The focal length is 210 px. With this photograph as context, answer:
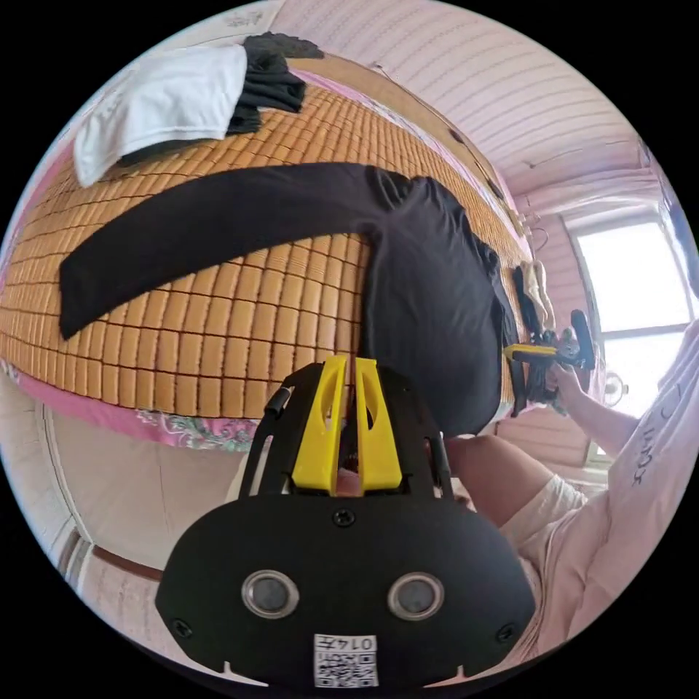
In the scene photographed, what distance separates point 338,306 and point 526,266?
869 mm

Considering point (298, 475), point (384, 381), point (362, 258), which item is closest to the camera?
point (298, 475)

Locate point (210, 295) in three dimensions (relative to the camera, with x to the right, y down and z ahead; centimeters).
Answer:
(-15.4, -6.5, 18.4)

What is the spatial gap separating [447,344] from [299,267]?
0.947 ft

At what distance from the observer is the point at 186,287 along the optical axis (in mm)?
170

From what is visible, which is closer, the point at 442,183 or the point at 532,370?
the point at 442,183

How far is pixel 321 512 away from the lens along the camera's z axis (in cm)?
4.6

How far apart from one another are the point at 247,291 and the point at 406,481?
0.745 ft

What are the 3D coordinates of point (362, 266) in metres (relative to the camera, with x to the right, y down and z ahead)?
(0.014, -0.128, 0.282)

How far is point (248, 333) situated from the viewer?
0.203m

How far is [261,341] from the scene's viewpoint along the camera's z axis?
21.0 centimetres

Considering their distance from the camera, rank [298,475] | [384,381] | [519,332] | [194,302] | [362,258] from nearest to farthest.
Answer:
[298,475]
[384,381]
[194,302]
[362,258]
[519,332]

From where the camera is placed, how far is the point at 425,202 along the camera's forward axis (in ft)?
1.240

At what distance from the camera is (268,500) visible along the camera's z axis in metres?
0.048

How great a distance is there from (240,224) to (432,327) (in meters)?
0.330

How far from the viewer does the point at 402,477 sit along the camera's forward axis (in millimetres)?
62

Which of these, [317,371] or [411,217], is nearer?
[317,371]

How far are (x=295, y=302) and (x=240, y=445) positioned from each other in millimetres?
182

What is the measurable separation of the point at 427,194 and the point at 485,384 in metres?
0.484

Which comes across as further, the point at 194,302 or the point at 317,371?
the point at 194,302

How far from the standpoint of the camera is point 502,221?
728 mm

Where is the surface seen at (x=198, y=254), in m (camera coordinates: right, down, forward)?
(-0.172, -0.112, 0.173)

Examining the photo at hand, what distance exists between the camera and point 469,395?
0.405 m
